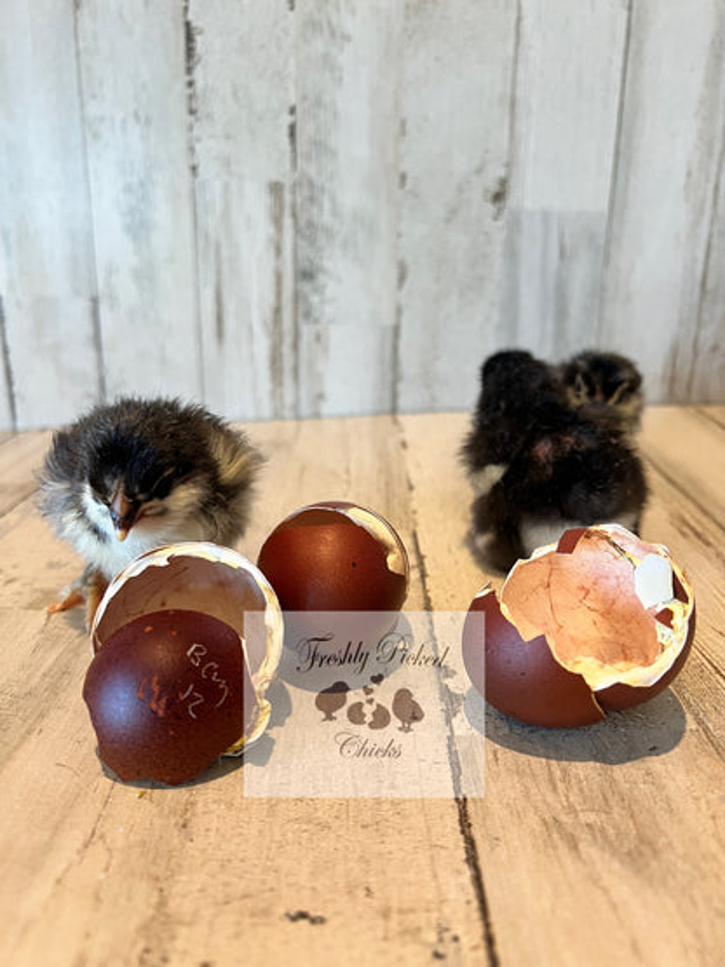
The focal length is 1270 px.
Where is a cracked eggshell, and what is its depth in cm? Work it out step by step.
Pixel: (581, 629)
Edge pixels: (471, 680), (685, 579)
Size in pixels = √((685 - 471)² + (680 - 579)²) = 237 px
True size ≈ 5.2 cm
Distance from the camera = focal length · true size / size in pixels = 1270 · 5.2 / 237 = 27.9 cm
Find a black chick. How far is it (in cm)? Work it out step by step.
Pixel: (143, 485)
Edge pixels: (51, 525), (248, 441)
Size in pixels = √((248 - 51)² + (525 - 441)²) = 214 px
True size ≈ 5.4 cm
Distance from the camera = focal length · true size / size in pixels = 1270 · 5.4 / 214 = 32.0 cm
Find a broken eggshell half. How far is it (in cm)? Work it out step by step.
Pixel: (189, 647)
Edge pixels: (154, 777), (213, 544)
Size in pixels = √((213 - 154)² + (777 - 544)²) = 240 px
True size ≈ 5.1 cm
Distance from the camera = focal length · true size / size in pixels = 1270 · 5.1 / 240 = 27.0 cm
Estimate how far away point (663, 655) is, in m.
0.27
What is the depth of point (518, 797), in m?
0.26
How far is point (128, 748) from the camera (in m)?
0.25
